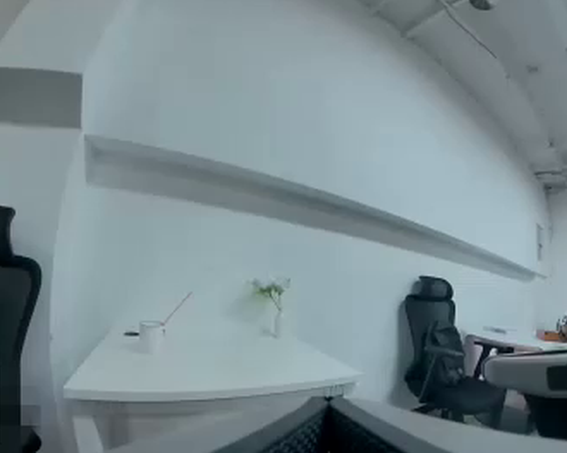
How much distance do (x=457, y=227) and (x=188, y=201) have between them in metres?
1.892

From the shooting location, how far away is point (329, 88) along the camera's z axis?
140.0cm

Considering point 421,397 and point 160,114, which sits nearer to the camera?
point 160,114

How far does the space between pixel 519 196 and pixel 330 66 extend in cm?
306.2

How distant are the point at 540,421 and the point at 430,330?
1614mm

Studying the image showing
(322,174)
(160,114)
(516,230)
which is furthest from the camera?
(516,230)

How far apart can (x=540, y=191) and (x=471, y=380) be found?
404.4 cm

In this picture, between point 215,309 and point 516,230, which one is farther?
point 516,230

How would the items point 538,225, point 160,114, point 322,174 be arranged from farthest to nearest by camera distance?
point 538,225 → point 322,174 → point 160,114

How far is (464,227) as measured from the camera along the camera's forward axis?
1.826m

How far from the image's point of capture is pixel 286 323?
1167 mm

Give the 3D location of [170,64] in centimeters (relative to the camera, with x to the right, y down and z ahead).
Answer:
(-50.1, -71.5, 105.6)

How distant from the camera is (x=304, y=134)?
127.9 cm

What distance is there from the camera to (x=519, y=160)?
2819 millimetres

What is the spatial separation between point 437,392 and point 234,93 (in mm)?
2006

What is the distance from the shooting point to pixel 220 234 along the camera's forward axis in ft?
3.958

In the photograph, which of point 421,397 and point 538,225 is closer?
point 421,397

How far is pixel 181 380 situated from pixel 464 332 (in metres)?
2.060

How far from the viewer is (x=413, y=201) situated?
156.7 cm

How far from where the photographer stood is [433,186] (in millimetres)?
1698

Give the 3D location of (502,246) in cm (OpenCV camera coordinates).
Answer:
(229.3, 13.3, 215.8)

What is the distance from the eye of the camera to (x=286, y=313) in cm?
126.6

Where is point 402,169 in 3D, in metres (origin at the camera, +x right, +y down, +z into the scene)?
(0.756, -0.392, 1.566)
